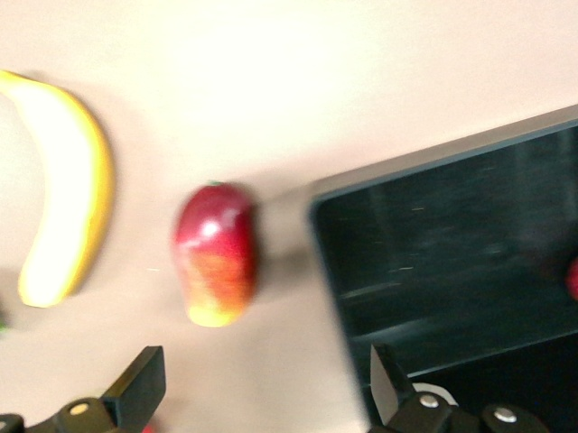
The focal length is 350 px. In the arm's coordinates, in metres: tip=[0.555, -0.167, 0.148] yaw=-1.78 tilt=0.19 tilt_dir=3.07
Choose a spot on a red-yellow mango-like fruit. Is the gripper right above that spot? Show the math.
Red-yellow mango-like fruit: at (215, 253)
Spot straight below the gripper: (275, 242)
Gap right in the image ~ -0.042 m
Gap up in the image ~ 0.011 m (measured in the arm's xy plane; from this camera angle, the point appears below the landing spot)
Image right, in the arm's axes = (cos(yaw), sin(yaw)) = (cos(-1.78), sin(-1.78)) = (-0.208, -0.978)
Image up, in the arm's axes = (-sin(yaw), cos(yaw)) = (0.978, -0.208)
Move = gap right * image right + gap up * image up = -0.042 * (-0.208, -0.978) + 0.011 * (0.978, -0.208) = (0.019, 0.039) m
New position = tip + move = (0.555, -0.167) + (0.019, 0.039) = (0.574, -0.128) m
Distance to move = sqrt(0.019**2 + 0.039**2) = 0.043 m
Lined up (within 0.02 m)? 0.043 >= 0.02, so no
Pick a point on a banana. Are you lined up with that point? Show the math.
Banana: at (68, 180)
Spot straight below the gripper: (275, 242)
Gap right in the image ~ -0.160 m
Gap up in the image ~ 0.064 m
Image right, in the arm's axes = (cos(yaw), sin(yaw)) = (cos(-1.78), sin(-1.78)) = (-0.208, -0.978)
Image up, in the arm's axes = (-sin(yaw), cos(yaw)) = (0.978, -0.208)
Move = gap right * image right + gap up * image up = -0.160 * (-0.208, -0.978) + 0.064 * (0.978, -0.208) = (0.096, 0.143) m
New position = tip + move = (0.555, -0.167) + (0.096, 0.143) = (0.651, -0.024) m
Distance to move = sqrt(0.096**2 + 0.143**2) = 0.172 m
Lined up (within 0.02 m)? 0.172 >= 0.02, so no
